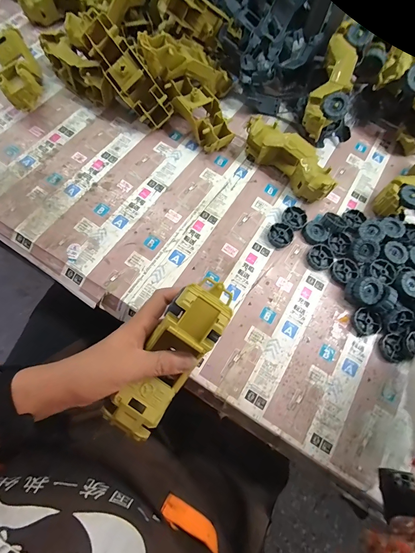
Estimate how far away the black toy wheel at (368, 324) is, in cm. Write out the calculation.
Opposite edges: (350, 322), (381, 322)
Physical span ~ 4.5 cm
Span in the image = 381 - 350 = 31 px
Focal length ~ 290 px
Distance = focal length * physical span / span in the image = 290 * 4.5 / 31 = 42.1 cm
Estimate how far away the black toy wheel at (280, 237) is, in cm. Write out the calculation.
Opposite edges: (267, 236), (293, 236)
Physical span ~ 4.2 cm
Span in the image = 293 - 267 = 26 px
Distance = focal length * physical span / span in the image = 290 * 4.2 / 26 = 46.8 cm
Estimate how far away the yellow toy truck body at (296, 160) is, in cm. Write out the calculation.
Opposite edges: (246, 124), (330, 192)
Physical span ~ 17.7 cm
Span in the image = sqrt((330 - 246)**2 + (192 - 124)**2) = 108 px
Distance = focal length * physical span / span in the image = 290 * 17.7 / 108 = 47.5 cm
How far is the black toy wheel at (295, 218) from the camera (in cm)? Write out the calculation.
Opposite edges: (284, 210), (304, 225)
Physical span ~ 4.1 cm
Span in the image = sqrt((304 - 284)**2 + (225 - 210)**2) = 25 px
Distance = focal length * physical span / span in the image = 290 * 4.1 / 25 = 47.6 cm
